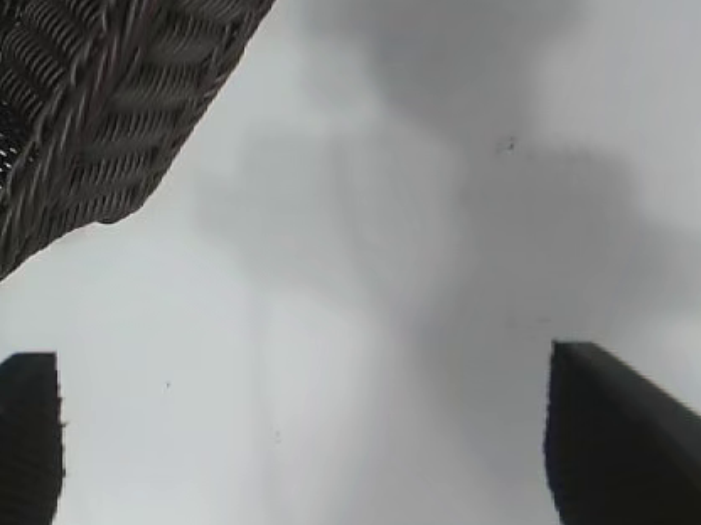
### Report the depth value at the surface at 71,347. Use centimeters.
36cm.

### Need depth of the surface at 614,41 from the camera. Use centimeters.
26cm.

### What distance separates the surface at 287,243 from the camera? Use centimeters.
31cm.

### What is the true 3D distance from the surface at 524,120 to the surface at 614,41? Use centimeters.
3cm.

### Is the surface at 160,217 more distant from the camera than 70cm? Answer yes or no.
No.

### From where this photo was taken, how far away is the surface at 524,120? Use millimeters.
271mm.

